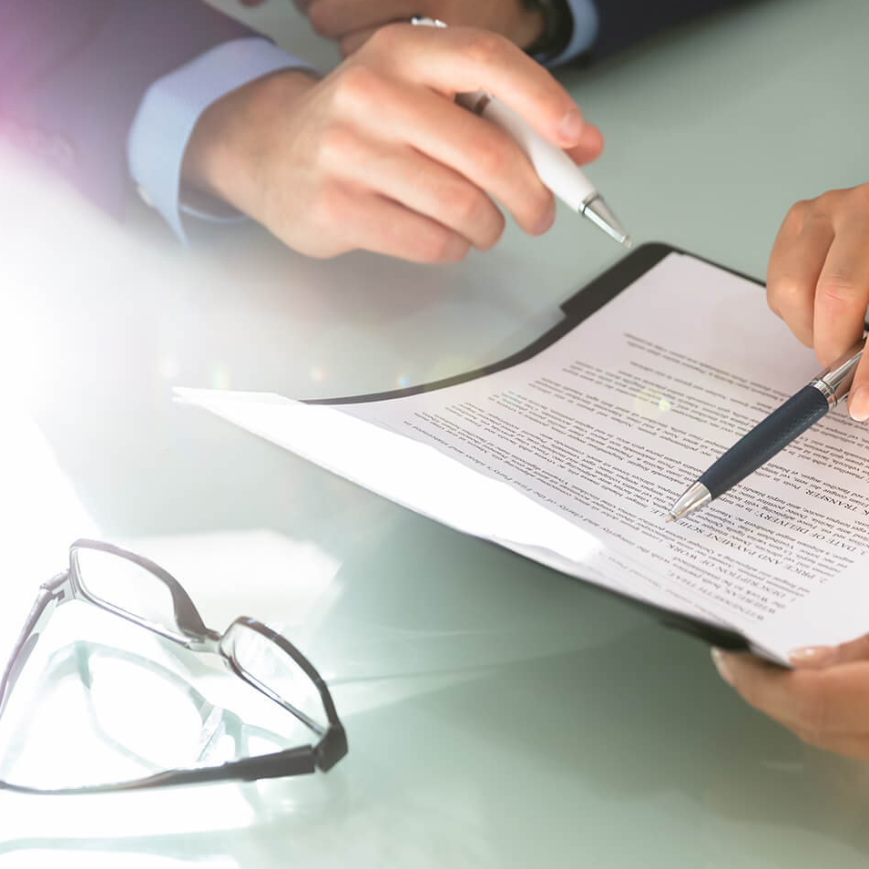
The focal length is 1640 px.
To fit around the white pen @ x=542, y=157, the fingers should spread 1.2 cm.
Measured from the camera, the black clipboard is 66.7 cm away.
Given the eyeglasses and the white pen @ x=542, y=157, the farther one from the lens is the white pen.
